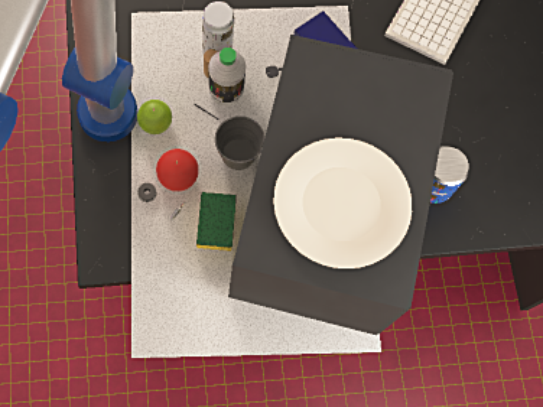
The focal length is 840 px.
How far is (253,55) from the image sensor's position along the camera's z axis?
166.4 cm

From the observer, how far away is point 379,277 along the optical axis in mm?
1291

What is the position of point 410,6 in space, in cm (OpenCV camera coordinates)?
(27.5, -39.2, 170.3)

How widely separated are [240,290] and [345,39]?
550mm

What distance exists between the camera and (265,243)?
50.95 inches

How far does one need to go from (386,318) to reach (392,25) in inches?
24.71

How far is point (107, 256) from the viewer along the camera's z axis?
151.9 centimetres

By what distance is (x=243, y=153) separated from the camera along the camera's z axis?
5.230ft

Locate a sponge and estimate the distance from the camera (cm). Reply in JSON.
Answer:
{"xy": [215, 221], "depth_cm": 152.1}

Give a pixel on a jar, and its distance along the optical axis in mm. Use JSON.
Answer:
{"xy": [217, 26], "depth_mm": 1514}

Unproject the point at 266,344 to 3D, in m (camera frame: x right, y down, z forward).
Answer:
(-0.010, 0.248, 1.492)

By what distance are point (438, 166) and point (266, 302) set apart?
38.1 cm

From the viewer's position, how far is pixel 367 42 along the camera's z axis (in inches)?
66.56

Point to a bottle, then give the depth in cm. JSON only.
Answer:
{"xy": [227, 77], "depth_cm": 152.4}

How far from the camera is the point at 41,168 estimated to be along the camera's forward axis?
2277mm

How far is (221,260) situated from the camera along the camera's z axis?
153.2 cm

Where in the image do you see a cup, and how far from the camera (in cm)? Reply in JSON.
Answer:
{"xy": [239, 142], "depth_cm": 160.1}
